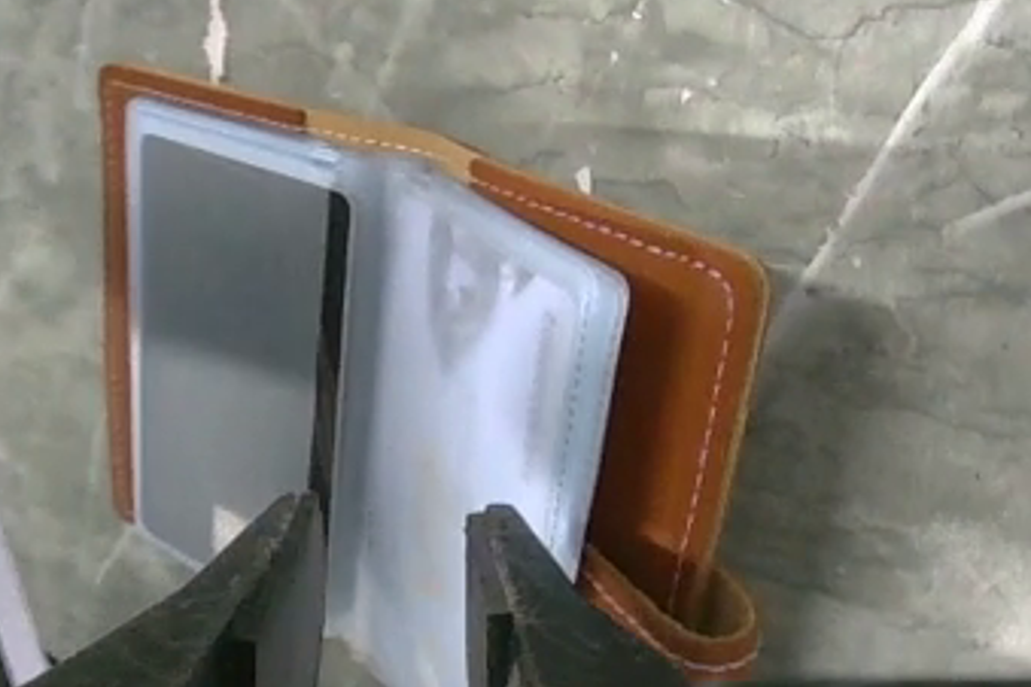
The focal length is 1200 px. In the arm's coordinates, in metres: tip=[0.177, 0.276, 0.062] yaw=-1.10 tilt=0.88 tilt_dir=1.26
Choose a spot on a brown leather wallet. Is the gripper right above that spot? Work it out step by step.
Brown leather wallet: pixel (697, 296)
Going straight down, the gripper lands at: (515, 468)
Gap right in the image ~ 0.024 m
Gap up in the image ~ 0.028 m
Image right, in the arm's axes = (cos(yaw), sin(yaw)) = (cos(-1.10), sin(-1.10)) = (0.454, -0.891)
Image up, in the arm's axes = (-sin(yaw), cos(yaw)) = (0.891, 0.454)
Move = gap right * image right + gap up * image up = 0.024 * (0.454, -0.891) + 0.028 * (0.891, 0.454) = (0.036, -0.009) m
Goal = tip + move = (0.177, 0.276) + (0.036, -0.009) = (0.213, 0.267) m
Distance to move = sqrt(0.036**2 + (-0.009)**2) = 0.037 m
Lined up (within 0.02 m)? 0.037 >= 0.02, so no
